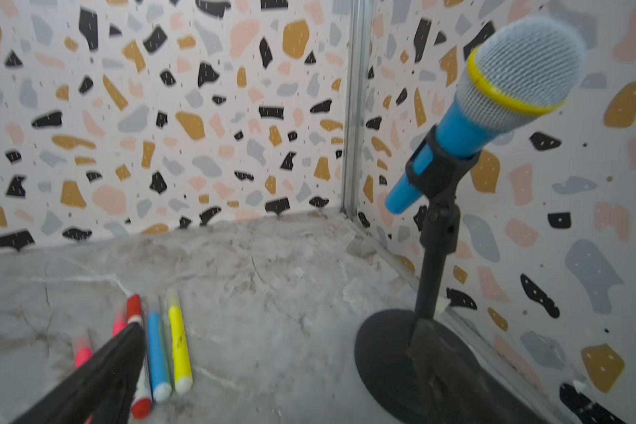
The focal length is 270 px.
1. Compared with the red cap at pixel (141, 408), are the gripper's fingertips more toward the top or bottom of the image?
Top
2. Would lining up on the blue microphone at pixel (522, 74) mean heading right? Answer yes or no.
Yes
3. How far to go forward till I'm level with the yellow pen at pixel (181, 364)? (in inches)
3.8 inches
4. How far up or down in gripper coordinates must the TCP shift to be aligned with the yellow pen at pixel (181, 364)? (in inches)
Down by 6.9 inches
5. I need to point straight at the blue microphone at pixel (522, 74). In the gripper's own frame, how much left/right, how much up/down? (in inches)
Right by 4.8 inches / up by 2.8 inches
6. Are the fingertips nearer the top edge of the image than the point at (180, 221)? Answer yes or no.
No
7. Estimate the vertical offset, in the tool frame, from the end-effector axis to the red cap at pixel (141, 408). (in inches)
Down by 6.9 inches
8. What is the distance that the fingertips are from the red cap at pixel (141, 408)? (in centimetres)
21.9 centimetres
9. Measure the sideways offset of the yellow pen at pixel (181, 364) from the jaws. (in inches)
Left by 3.7 inches
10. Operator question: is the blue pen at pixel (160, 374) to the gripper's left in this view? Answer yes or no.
Yes
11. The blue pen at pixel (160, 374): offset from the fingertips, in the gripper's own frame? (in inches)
Left by 4.4 inches / down by 6.9 inches / forward by 3.4 inches
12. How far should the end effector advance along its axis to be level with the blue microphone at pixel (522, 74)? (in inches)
3.2 inches
